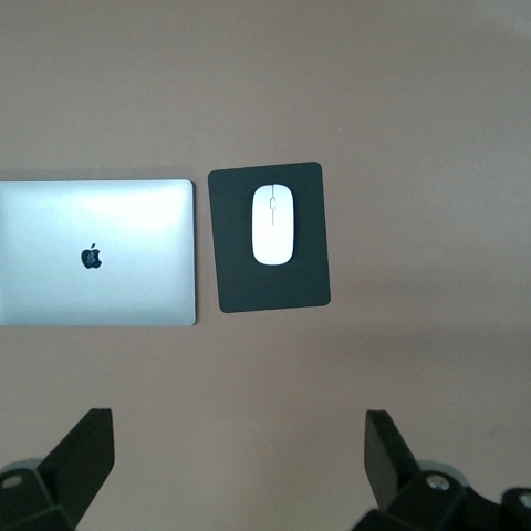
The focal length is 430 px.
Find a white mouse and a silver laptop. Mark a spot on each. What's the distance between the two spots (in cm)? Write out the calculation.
White mouse: pixel (273, 201), depth: about 60.3 cm
Silver laptop: pixel (86, 251), depth: about 62.4 cm
Offset across the image: about 28.1 cm
Depth offset = 62.4 - 60.3 = 2.1 cm
Straight-line distance = sqrt(offset across the image^2 + depth offset^2) = sqrt(28.1^2 + 2.1^2) = 28.2 cm
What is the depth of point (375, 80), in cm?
60.1
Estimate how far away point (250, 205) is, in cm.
61.9
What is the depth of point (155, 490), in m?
0.67
